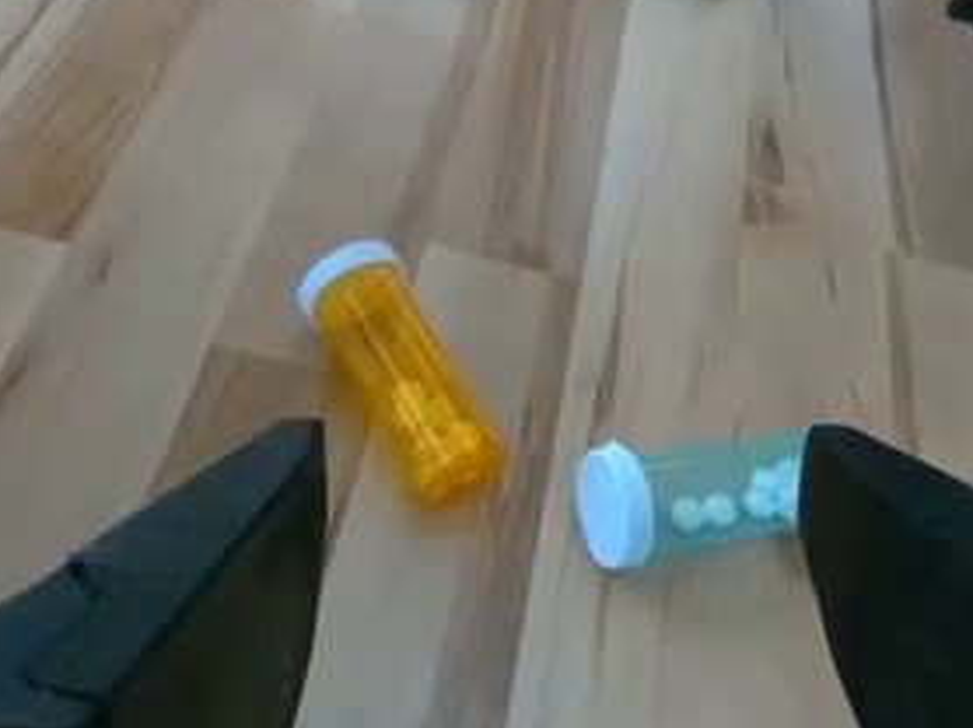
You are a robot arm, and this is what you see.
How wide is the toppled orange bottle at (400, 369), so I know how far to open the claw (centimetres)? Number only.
2
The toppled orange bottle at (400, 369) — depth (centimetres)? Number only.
27
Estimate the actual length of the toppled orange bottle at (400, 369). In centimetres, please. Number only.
7
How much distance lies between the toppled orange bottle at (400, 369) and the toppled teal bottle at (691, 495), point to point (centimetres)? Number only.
7
